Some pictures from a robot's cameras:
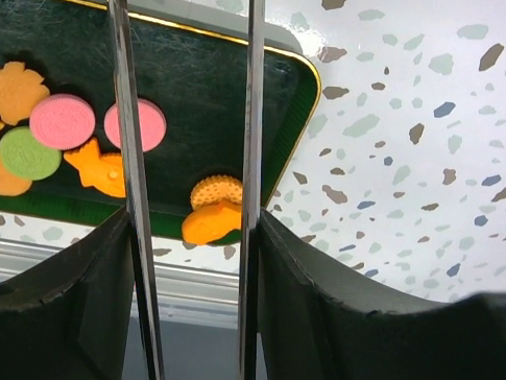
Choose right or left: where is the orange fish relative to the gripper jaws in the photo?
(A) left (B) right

A

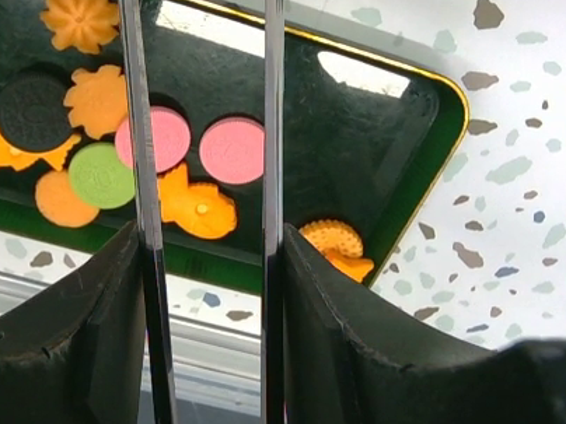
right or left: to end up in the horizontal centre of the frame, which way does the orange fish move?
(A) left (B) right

B

